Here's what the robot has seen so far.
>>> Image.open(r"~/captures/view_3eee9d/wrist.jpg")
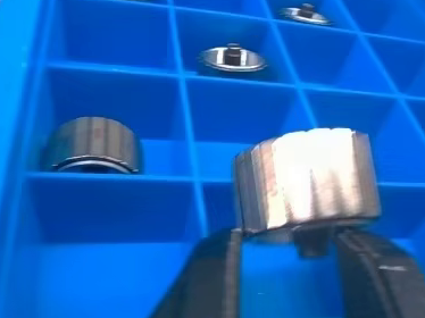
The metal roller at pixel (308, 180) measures 0.03 m across.
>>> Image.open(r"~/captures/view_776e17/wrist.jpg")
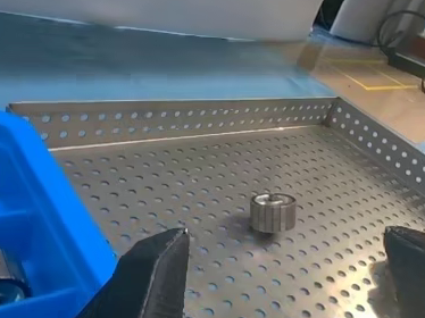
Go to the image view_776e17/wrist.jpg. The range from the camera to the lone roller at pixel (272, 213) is 0.32 m.
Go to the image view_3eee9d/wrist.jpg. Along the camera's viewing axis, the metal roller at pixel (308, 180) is 0.10 m out.
